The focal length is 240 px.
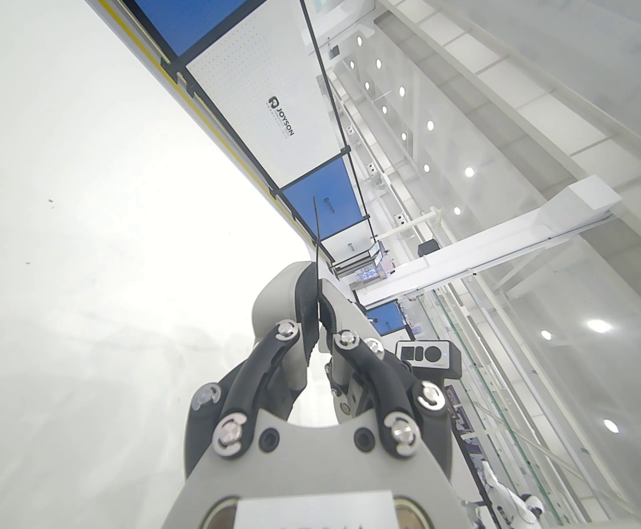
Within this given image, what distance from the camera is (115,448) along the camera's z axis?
0.13 m

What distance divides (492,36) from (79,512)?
4964 mm

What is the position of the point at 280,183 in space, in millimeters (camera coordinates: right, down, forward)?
(-387, -1070, 2622)

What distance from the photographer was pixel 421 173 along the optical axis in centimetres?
506.3

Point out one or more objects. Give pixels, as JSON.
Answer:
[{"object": "zip tie", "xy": [316, 226]}]

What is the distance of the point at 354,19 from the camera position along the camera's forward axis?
427.7 cm

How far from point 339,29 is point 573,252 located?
5593 millimetres

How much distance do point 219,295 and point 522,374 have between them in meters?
5.54

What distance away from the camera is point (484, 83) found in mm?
2934

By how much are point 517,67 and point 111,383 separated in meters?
4.66

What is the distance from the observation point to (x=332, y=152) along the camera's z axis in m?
2.39

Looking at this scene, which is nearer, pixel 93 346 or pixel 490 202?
pixel 93 346

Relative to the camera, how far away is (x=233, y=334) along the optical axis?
0.877 feet

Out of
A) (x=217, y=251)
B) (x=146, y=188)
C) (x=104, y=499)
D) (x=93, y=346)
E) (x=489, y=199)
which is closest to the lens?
(x=104, y=499)

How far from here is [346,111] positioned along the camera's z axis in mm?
5547

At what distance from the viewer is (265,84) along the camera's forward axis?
1769mm

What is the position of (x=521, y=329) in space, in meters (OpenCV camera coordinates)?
(3.800, 0.970, 4.117)

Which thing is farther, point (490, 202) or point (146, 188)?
point (490, 202)
